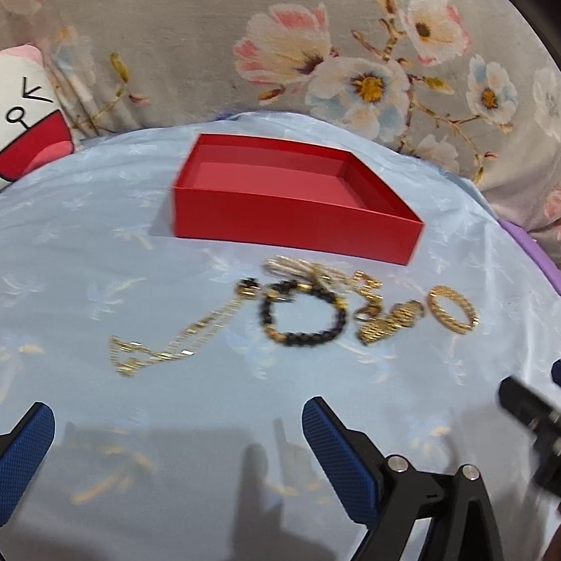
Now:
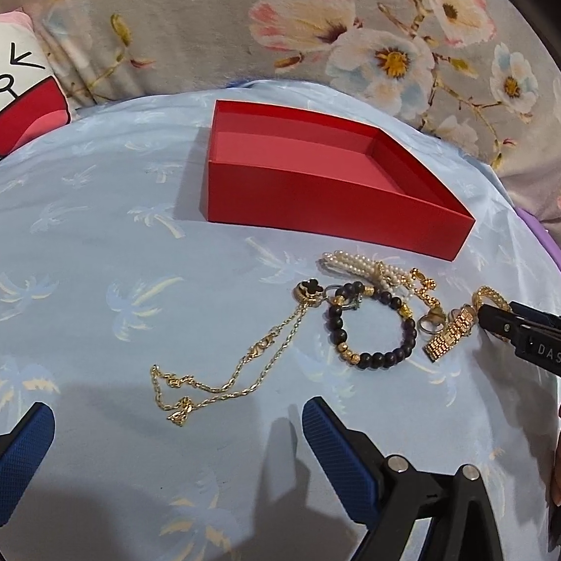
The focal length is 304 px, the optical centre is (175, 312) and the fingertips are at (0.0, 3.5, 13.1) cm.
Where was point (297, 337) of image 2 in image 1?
[230, 321]
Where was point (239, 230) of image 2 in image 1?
[202, 243]
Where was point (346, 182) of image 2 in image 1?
[304, 201]
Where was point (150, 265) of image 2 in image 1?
[123, 269]
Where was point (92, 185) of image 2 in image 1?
[86, 208]
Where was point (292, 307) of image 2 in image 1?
[231, 299]
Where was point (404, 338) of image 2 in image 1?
[335, 324]
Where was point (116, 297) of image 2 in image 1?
[94, 290]
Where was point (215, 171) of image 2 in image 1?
[181, 195]
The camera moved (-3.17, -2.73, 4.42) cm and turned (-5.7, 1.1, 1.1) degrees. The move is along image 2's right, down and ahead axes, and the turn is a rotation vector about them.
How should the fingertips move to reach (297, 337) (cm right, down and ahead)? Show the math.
In image 1: (230, 321)
Lens distortion: too large to triangulate
Depth by eye ≈ 14.8 cm
Right of the camera ≈ 6.3 cm
Down from the camera ≈ 1.3 cm
From the fingertips = (right, down, depth) − fingertips = (6.3, 1.3, 14.8) − (0.0, 3.5, 13.1) = (6.3, -2.2, 1.7) cm
Would closing now pinch that exact spot? no
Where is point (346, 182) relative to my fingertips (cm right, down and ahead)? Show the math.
In image 1: (304, 201)
Lens distortion: too large to triangulate
Depth by eye ≈ 17.1 cm
Right of the camera ≈ 11.8 cm
Down from the camera ≈ -8.9 cm
From the fingertips = (right, down, depth) − fingertips = (11.8, -8.9, 17.1) − (0.0, 3.5, 13.1) = (11.8, -12.4, 4.0) cm
Would closing now pinch that exact spot? no
